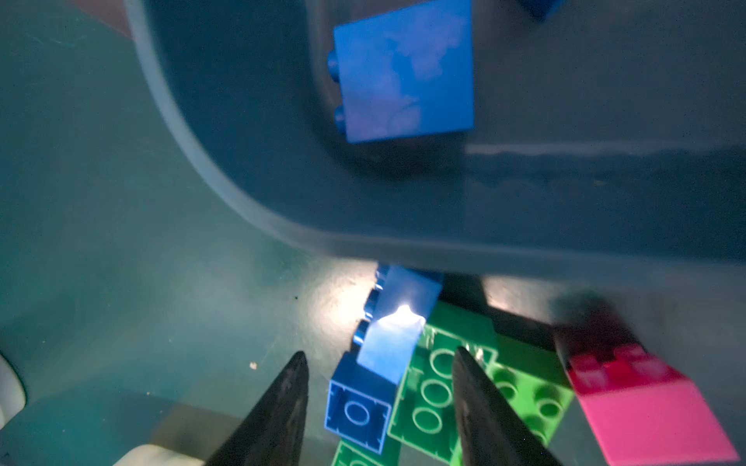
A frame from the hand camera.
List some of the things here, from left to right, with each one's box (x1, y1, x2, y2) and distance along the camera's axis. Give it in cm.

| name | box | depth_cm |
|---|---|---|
| blue toy brick | [325, 352, 397, 454] | 12.6 |
| blue toy brick | [334, 0, 474, 143] | 7.3 |
| blue toy brick | [357, 266, 443, 384] | 9.4 |
| green toy brick | [388, 302, 498, 463] | 11.8 |
| green toy brick | [486, 335, 574, 446] | 10.0 |
| pink toy brick | [568, 344, 739, 466] | 8.3 |

